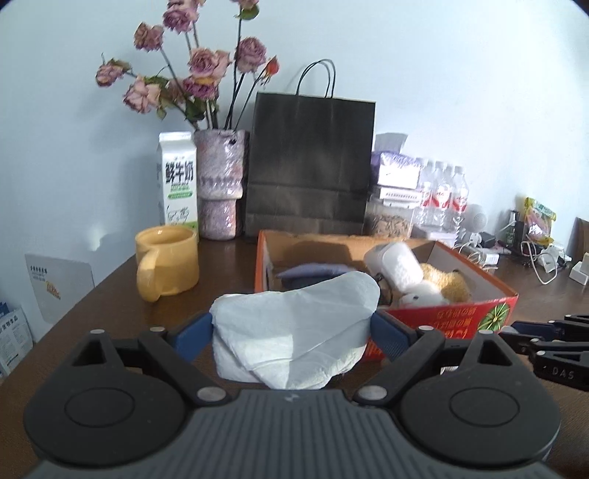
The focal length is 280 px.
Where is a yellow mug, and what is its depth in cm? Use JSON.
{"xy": [166, 251], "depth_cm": 33.8}
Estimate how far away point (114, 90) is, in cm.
55.7
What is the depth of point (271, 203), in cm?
57.3
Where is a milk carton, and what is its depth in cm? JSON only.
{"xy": [176, 167], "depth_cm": 48.4}
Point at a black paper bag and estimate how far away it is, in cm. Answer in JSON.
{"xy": [309, 145], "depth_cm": 53.9}
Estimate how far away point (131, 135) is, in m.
0.61
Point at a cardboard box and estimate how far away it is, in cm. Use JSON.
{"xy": [281, 251], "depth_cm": 45.0}
